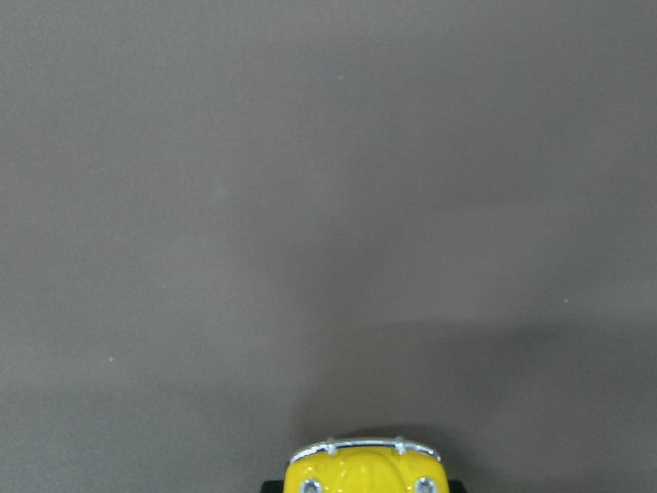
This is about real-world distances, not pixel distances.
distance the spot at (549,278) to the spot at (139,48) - 15 centimetres.
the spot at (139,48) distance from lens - 14 centimetres.
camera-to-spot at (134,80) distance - 14 centimetres.
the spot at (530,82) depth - 15 centimetres.
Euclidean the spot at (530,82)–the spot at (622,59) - 3 centimetres.
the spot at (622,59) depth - 15 centimetres.
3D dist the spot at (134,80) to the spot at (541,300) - 15 centimetres.
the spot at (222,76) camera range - 14 centimetres.
